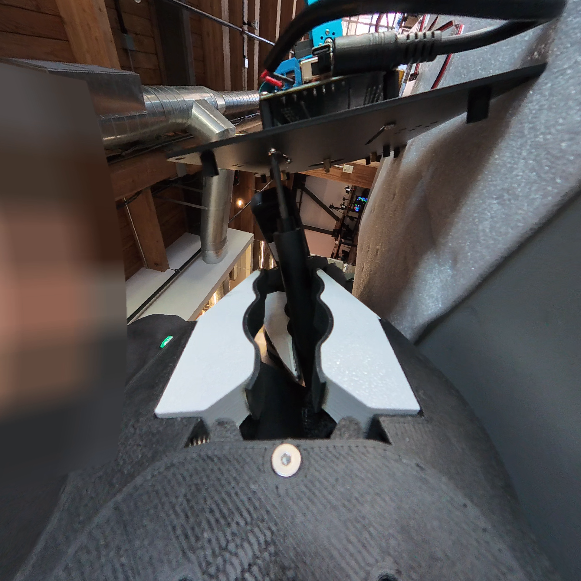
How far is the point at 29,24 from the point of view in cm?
169.3

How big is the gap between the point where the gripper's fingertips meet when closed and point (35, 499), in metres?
0.234

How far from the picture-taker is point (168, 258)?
352.8 cm

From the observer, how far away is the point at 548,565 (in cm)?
4.1

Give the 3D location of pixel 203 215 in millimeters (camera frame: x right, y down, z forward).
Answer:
(-1114, -963, 3122)

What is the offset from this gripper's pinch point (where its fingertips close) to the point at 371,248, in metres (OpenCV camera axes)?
(0.090, -0.033, 0.111)

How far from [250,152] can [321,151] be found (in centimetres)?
4.7

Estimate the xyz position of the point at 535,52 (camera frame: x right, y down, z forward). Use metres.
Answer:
(0.078, -0.076, 0.077)

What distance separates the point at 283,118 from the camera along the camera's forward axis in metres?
0.118

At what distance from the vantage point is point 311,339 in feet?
0.476

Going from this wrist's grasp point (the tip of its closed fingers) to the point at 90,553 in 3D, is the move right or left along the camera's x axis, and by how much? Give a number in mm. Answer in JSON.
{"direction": "left", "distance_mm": 31}

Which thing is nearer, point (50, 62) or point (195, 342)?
point (195, 342)

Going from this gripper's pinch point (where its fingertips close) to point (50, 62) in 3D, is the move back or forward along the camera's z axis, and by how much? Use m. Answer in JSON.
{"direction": "forward", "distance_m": 1.271}

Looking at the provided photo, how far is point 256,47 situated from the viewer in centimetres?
424.5

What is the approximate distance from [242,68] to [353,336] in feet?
17.780

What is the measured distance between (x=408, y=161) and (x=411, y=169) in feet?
0.072

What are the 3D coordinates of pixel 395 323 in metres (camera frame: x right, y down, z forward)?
(0.059, 0.019, 0.138)

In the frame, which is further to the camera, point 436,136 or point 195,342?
point 436,136

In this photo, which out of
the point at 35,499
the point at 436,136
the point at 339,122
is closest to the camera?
the point at 339,122

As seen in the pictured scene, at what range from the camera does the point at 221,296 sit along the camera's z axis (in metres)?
4.104

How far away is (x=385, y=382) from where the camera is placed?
0.229 feet

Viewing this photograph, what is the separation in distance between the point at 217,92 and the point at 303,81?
3.849 metres

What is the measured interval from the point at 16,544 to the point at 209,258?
3.553 m

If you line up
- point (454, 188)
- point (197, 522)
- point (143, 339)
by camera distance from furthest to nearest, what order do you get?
point (143, 339), point (454, 188), point (197, 522)

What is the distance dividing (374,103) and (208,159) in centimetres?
6.5

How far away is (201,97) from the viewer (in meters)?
2.626
